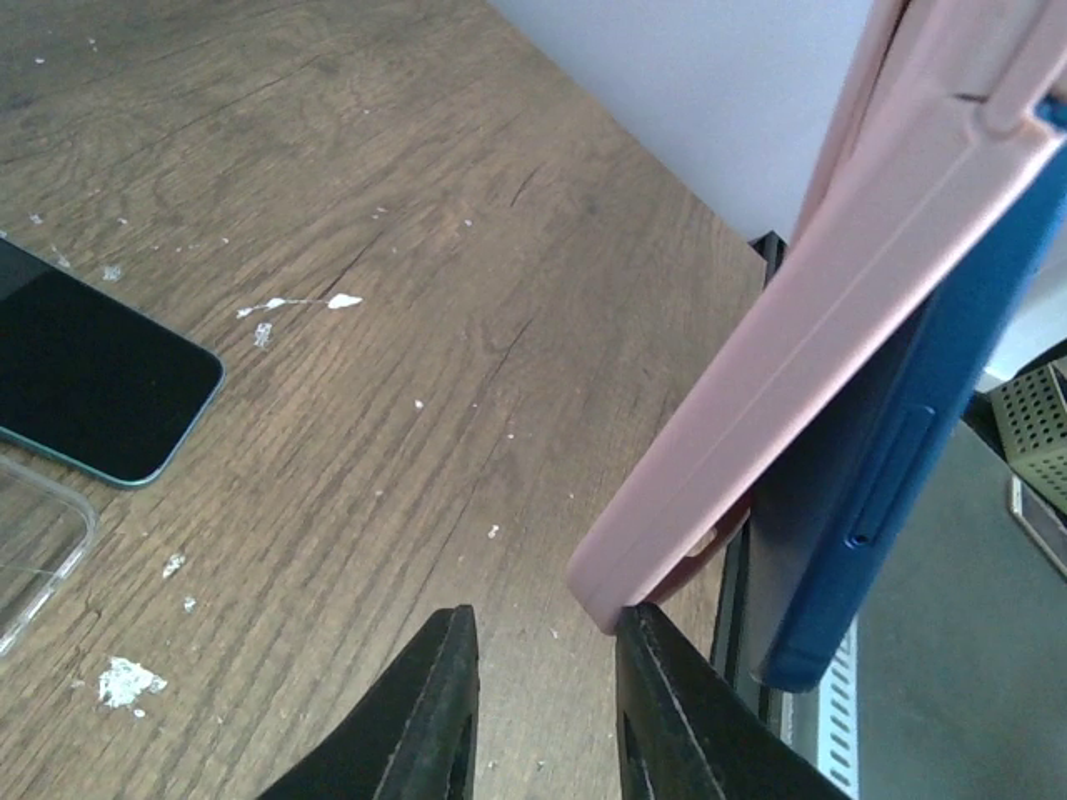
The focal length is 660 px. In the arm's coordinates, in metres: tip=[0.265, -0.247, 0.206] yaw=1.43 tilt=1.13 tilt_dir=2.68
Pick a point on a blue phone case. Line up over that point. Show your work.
Blue phone case: pixel (836, 499)
Going straight down, the gripper lands at: (247, 765)
Error right in the picture ≈ 0.017 m
Error up in the picture ≈ 0.010 m
Picture right, in the arm's axes = (cos(yaw), sin(yaw)) = (cos(1.43), sin(1.43)) = (0.140, 0.990)
Picture up, in the arm's axes = (-sin(yaw), cos(yaw)) = (-0.990, 0.140)
Move = error right × picture right + error up × picture up = 0.017 × (0.140, 0.990) + 0.010 × (-0.990, 0.140) = (-0.008, 0.018) m
Goal = tip + move = (0.265, -0.247) + (-0.008, 0.018) = (0.257, -0.229) m
Distance to move = √((-0.008)² + 0.018²) = 0.01970 m
Lined up to begin with (within 0.02 m)? 0.01970 < 0.02, so yes
